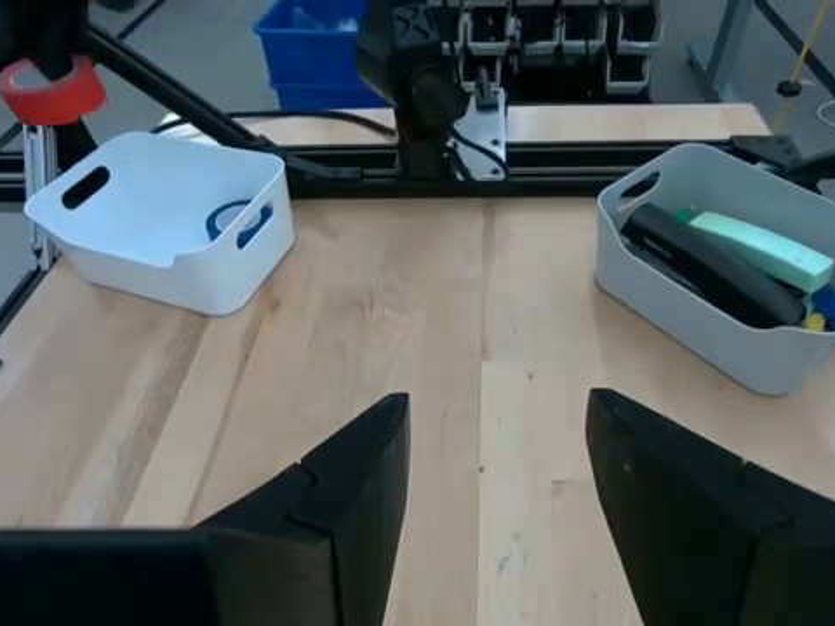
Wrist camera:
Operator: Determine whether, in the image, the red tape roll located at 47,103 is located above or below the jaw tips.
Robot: Above.
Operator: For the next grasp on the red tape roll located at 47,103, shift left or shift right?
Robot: Left.
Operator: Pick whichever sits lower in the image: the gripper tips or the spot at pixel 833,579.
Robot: The spot at pixel 833,579.
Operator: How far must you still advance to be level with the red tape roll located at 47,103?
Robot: 32.6 cm.
